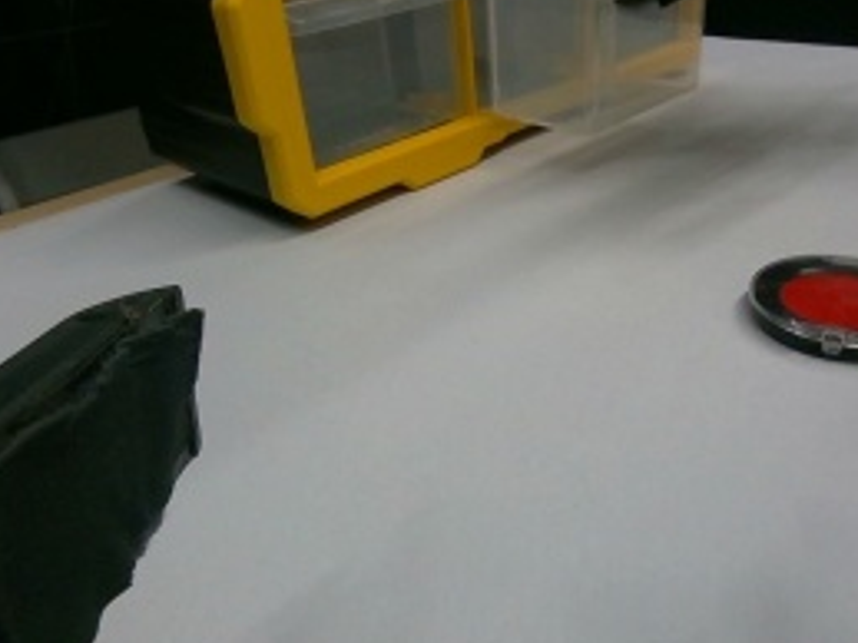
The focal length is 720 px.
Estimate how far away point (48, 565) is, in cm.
6.4
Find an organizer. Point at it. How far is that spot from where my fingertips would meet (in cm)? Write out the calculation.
Where the fingertips would meet: at (545, 333), depth ≈ 11.2 cm
Organizer: at (332, 21), depth ≈ 32.5 cm
Forward = object depth − fingertip depth = 32.5 − 11.2 = 21.3 cm
Right of the fingertips ≈ -7.6 cm
Down from the fingertips ≈ -12.9 cm
Distance = √(forward² + right² + down²) = √(21.3² + (-7.6)² + (-12.9)²) = 26.0 cm
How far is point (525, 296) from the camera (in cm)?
28.1
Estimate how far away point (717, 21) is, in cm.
79.0
